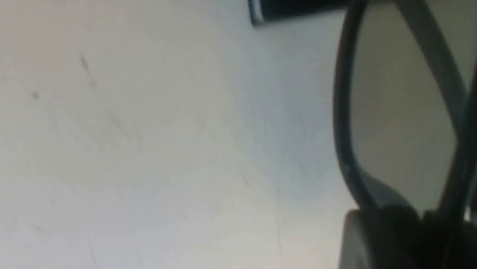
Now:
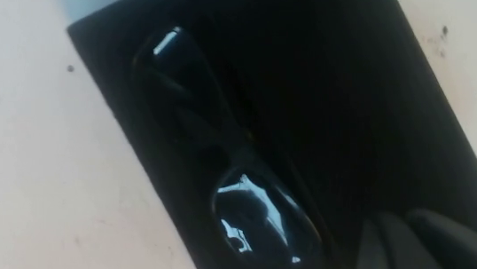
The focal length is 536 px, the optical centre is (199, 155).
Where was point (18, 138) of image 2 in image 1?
out of view
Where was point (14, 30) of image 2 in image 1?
out of view
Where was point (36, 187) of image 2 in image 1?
out of view
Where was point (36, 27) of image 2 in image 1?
out of view
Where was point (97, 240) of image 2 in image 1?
out of view
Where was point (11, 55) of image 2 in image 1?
out of view
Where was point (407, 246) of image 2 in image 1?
on the gripper
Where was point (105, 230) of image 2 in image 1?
out of view
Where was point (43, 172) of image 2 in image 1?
out of view
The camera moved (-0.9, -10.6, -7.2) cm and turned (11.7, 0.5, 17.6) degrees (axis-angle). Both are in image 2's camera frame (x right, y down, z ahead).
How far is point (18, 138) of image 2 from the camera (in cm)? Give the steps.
Same point in image 1: out of view, so can't triangulate
Estimated depth ≈ 27.2 cm
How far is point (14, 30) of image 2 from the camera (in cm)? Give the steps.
Same point in image 1: out of view, so can't triangulate
Estimated depth ≈ 26.9 cm
